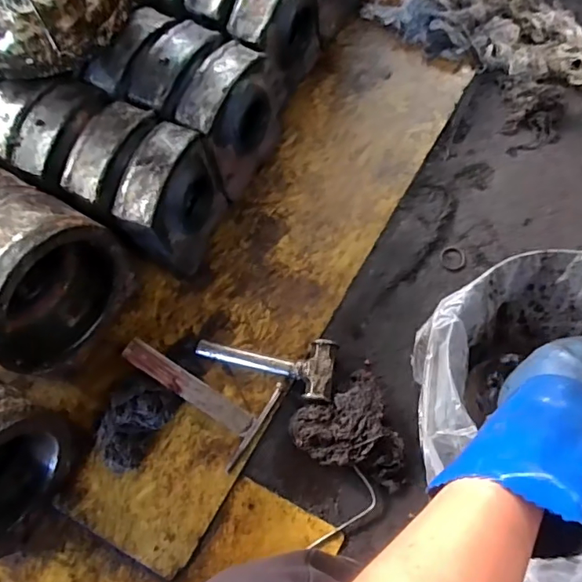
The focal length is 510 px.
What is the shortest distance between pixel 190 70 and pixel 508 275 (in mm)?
507

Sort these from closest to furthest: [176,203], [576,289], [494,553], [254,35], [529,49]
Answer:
[494,553]
[576,289]
[176,203]
[254,35]
[529,49]

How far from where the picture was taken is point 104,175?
71.6 cm

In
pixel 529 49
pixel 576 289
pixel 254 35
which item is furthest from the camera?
pixel 529 49

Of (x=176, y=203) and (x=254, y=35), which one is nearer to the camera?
(x=176, y=203)

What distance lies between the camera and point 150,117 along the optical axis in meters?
0.76

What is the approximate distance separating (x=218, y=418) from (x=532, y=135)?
2.299 feet

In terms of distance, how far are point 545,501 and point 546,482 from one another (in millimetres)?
11

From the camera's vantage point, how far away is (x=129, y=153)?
0.73 metres

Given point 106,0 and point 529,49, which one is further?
point 529,49

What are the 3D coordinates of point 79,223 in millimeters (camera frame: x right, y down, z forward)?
(-263, -77, 663)

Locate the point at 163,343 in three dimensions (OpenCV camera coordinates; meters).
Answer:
(-0.197, 0.086, 0.788)

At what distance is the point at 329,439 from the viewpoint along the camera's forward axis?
673 mm

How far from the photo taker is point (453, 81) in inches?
37.10

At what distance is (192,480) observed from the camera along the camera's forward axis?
2.298ft

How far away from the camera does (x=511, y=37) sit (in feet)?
3.07

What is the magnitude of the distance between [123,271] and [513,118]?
0.69m

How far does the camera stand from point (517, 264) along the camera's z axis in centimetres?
62.3

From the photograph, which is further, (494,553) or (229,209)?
(229,209)

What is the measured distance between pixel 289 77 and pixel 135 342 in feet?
1.69

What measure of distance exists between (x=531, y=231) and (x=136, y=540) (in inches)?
29.83

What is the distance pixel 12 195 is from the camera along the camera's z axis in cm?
66.1

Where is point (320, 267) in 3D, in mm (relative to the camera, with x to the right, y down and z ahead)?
(48, -30, 827)
